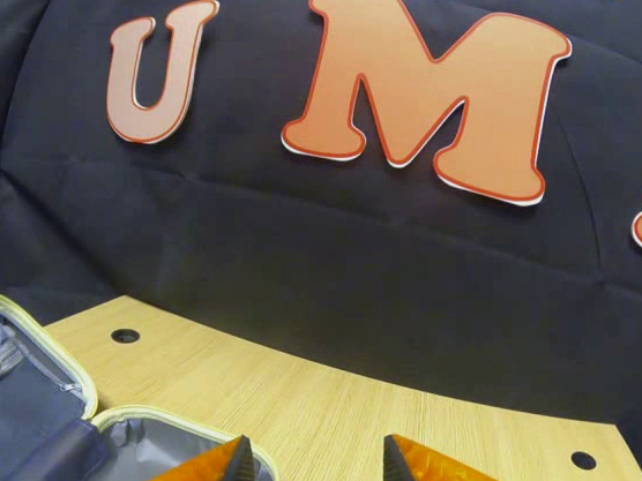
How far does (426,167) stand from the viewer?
1.552 feet

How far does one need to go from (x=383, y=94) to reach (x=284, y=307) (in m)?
0.40

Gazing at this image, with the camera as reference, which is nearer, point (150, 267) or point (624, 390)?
point (624, 390)

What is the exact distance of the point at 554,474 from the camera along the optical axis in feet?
1.20

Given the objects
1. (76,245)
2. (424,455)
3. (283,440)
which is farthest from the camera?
(76,245)

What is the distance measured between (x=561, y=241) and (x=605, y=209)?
8.5 cm

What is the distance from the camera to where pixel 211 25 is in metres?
0.50

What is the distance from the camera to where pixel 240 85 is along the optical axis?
52.0cm

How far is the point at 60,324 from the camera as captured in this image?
55.5 centimetres

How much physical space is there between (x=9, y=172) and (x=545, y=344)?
1.17 metres

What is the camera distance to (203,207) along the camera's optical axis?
599mm

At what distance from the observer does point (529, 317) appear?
481mm

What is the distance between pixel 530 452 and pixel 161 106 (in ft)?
2.81

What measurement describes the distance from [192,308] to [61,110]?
550mm

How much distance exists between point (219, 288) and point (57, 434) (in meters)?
0.43

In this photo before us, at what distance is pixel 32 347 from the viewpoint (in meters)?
0.32

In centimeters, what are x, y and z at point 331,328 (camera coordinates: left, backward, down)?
(-1.9, -59.3, 15.7)

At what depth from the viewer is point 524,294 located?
1.557 feet

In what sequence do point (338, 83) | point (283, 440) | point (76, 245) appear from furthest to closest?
point (76, 245) → point (338, 83) → point (283, 440)

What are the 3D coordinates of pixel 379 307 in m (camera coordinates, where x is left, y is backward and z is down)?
(-0.088, -0.555, 0.110)

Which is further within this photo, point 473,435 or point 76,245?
point 76,245

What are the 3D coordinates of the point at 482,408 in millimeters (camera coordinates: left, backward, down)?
(-277, -537, 305)

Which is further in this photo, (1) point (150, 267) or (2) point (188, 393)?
(1) point (150, 267)
